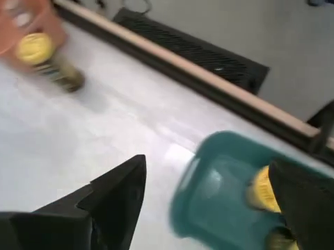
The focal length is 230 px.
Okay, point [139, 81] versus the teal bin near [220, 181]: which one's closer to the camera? teal bin near [220, 181]
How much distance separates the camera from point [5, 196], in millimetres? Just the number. 398
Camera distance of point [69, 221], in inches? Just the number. 2.0
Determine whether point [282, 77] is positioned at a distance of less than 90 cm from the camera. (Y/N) N
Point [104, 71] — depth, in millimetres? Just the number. 448
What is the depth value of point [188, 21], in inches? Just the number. 59.7
